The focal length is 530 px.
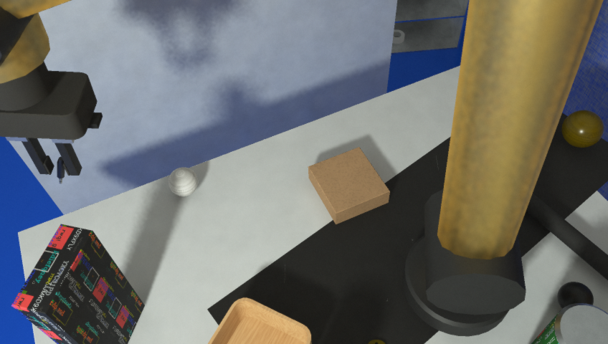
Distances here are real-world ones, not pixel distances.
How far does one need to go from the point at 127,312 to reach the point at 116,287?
0.053m

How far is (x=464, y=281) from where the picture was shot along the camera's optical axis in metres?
0.550

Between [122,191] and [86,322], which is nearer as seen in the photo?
[86,322]

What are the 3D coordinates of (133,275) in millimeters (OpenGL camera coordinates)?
(-231, -140, -711)

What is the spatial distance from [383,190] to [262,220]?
0.176m

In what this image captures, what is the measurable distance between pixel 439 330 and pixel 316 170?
0.899 feet

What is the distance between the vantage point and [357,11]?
1078 mm

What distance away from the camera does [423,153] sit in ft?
2.684

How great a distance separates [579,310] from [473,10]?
0.350m

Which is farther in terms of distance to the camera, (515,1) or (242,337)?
(242,337)

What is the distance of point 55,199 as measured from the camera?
1.093 meters

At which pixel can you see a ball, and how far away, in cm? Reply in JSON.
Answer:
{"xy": [583, 128], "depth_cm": 77.1}

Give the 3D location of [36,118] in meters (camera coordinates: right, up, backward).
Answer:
(-0.239, 0.048, -0.470)

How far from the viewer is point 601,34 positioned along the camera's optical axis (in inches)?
39.96

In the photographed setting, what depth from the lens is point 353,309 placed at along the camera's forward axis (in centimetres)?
66.8

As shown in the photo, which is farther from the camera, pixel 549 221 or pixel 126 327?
pixel 549 221

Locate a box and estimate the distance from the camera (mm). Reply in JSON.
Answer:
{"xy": [348, 185], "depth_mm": 749}

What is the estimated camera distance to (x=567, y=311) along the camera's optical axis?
1.743ft

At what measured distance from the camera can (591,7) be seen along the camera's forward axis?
312mm
